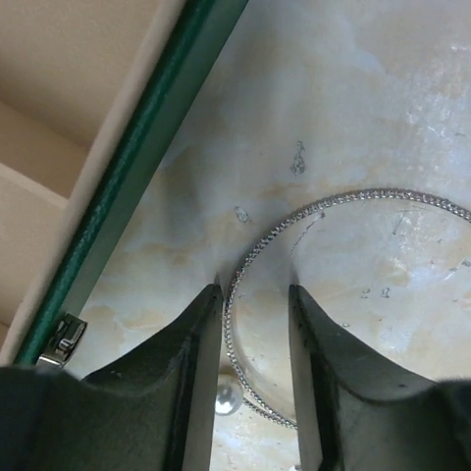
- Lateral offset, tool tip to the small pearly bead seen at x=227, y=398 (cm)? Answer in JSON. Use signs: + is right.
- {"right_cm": -1.1}
